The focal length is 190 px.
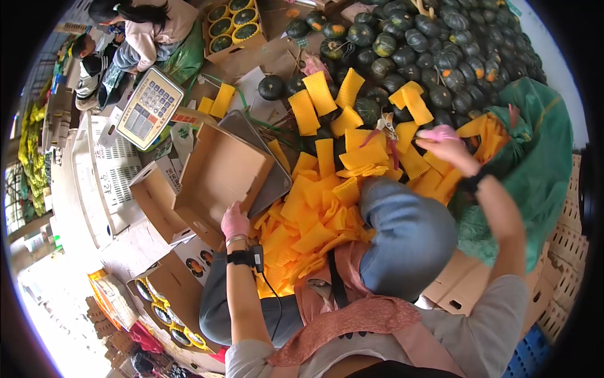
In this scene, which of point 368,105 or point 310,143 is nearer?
point 368,105

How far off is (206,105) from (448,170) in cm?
92.7

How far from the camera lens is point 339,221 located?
0.527 m

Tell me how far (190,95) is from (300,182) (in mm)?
631

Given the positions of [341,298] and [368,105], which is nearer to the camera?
[341,298]

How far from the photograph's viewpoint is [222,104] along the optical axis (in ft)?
2.145

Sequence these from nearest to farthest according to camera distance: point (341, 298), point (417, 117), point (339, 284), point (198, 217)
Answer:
point (341, 298)
point (339, 284)
point (417, 117)
point (198, 217)

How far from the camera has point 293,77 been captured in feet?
1.954

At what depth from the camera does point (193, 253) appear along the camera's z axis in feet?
2.048

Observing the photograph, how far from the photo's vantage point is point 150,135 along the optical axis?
0.414 metres

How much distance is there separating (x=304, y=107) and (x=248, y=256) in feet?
1.505

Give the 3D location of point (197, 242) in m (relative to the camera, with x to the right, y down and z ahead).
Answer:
(-0.403, 0.203, 0.682)

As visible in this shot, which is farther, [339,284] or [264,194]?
[264,194]

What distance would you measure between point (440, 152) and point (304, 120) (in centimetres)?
40.6

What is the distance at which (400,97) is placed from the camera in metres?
0.503

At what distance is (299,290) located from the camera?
0.526 m

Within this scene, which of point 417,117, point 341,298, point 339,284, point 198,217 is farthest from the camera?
point 198,217

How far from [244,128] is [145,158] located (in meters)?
0.663

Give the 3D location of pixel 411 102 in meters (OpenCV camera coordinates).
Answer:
(0.363, -0.285, 0.491)

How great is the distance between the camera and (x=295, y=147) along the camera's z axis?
676 millimetres

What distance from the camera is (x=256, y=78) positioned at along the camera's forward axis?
2.042ft

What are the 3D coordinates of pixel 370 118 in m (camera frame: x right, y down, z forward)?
(0.220, -0.221, 0.531)

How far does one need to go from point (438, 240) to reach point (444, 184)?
1.292 feet
